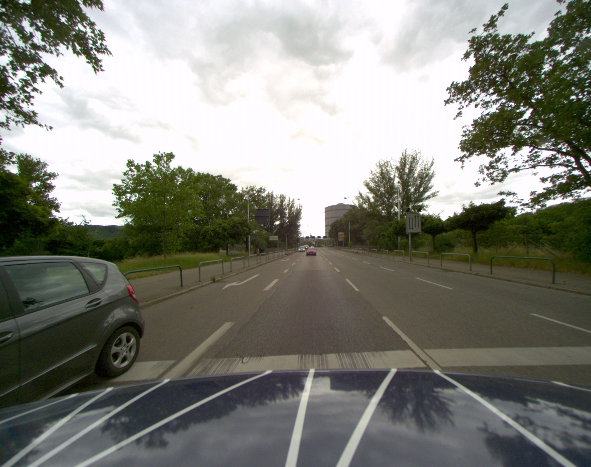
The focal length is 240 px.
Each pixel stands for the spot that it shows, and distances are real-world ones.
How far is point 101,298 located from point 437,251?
26.1 m

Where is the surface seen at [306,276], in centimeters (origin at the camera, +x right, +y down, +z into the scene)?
(70, 239, 1321)

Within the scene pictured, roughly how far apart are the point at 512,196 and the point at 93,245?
69.7m

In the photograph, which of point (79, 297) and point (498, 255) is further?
point (498, 255)

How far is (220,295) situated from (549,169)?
18109 millimetres

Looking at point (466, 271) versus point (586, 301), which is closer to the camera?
point (586, 301)

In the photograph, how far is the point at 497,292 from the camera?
8042 millimetres

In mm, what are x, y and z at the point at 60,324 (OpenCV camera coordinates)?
(-2344, 925, 2567)

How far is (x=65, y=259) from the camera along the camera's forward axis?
178ft

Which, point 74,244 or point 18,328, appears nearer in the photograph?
point 18,328

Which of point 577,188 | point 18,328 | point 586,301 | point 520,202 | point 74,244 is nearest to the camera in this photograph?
point 18,328

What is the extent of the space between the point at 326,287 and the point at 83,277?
8.28 m

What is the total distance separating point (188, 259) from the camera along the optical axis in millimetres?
22553

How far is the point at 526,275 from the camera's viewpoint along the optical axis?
10.9 metres

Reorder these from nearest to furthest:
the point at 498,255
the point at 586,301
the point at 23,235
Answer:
the point at 586,301 < the point at 23,235 < the point at 498,255

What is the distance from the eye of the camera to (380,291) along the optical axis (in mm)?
8786

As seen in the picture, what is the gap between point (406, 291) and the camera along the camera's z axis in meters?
8.69

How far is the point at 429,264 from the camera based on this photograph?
62.5 feet

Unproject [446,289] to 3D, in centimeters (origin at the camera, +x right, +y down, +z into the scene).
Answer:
(591, 218, 890)

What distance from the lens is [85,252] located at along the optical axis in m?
50.6

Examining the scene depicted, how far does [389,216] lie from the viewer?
43973 millimetres

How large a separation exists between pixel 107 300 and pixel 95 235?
204 ft

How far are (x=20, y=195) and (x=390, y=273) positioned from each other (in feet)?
51.8
